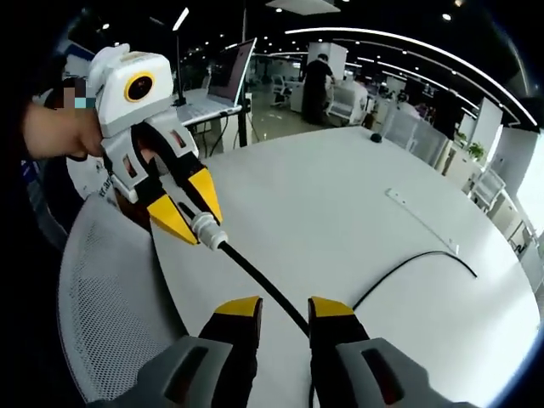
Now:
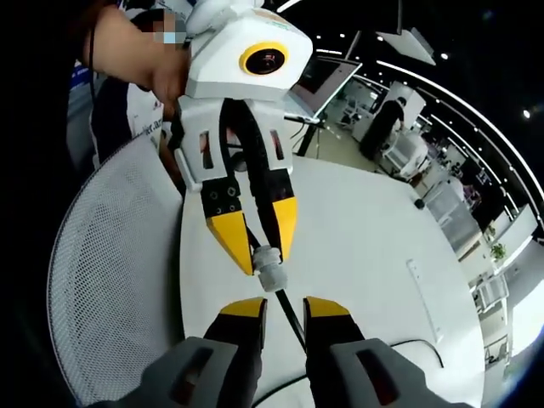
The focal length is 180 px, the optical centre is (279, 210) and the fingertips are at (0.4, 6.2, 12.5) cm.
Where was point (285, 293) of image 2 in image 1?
[230, 246]
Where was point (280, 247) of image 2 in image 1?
[210, 209]
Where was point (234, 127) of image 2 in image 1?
[148, 145]
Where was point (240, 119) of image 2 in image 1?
[149, 136]
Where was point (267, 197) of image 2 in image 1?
[183, 177]
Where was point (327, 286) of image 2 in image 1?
[310, 243]
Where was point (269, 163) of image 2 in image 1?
[176, 153]
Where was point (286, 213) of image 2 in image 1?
[202, 182]
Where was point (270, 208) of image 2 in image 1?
[189, 184]
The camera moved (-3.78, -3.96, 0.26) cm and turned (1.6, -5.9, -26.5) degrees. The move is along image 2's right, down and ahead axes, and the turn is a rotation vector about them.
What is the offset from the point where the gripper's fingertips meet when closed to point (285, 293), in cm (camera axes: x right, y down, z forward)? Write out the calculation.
Same point in image 1: (230, 246)
Lens distortion: too large to triangulate
Depth: about 12.5 cm
Right of the camera: about 0.4 cm
Down from the camera: about 6.2 cm
From the fingertips = (right, down, depth) - fingertips = (0.4, 6.2, 12.5) - (0.4, 6.2, 12.5) = (0.0, 0.0, 0.0) cm
Would the fingertips close on that exact spot? yes
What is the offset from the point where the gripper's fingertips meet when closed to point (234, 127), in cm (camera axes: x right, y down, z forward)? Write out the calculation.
Same point in image 1: (148, 145)
Lens distortion: too large to triangulate
Depth: about 14.1 cm
Right of the camera: about -3.9 cm
Down from the camera: about -7.2 cm
From the fingertips = (right, down, depth) - fingertips = (-3.9, -7.2, 14.1) - (0.4, 6.2, 12.5) = (-4.3, -13.4, 1.6) cm
Would the fingertips close on that exact spot? no
